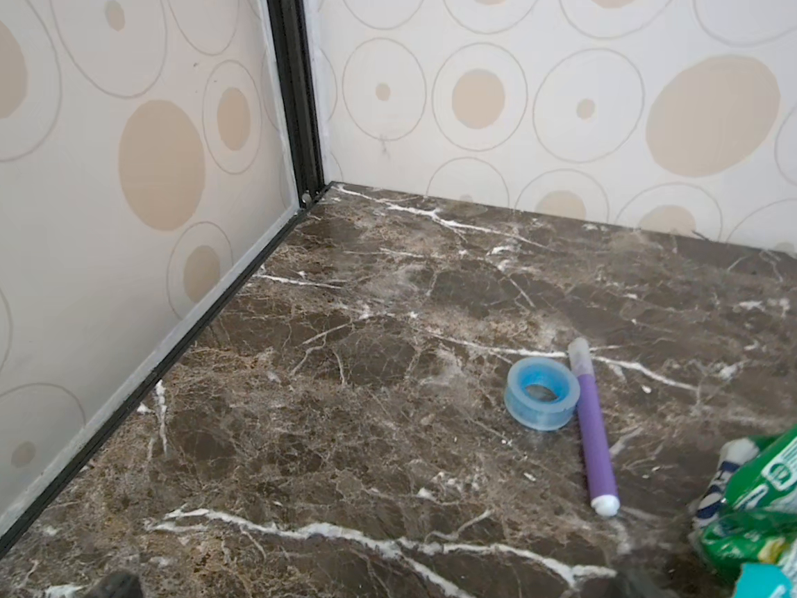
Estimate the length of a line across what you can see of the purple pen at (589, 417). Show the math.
Physical size ≈ 13.1 cm
Endpoints: (575, 340), (608, 517)
Size in pixels = sqrt((608 - 575)^2 + (517 - 340)^2) = 180 px
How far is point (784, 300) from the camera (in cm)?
40.7
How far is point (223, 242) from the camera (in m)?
0.525
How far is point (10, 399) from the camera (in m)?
0.334
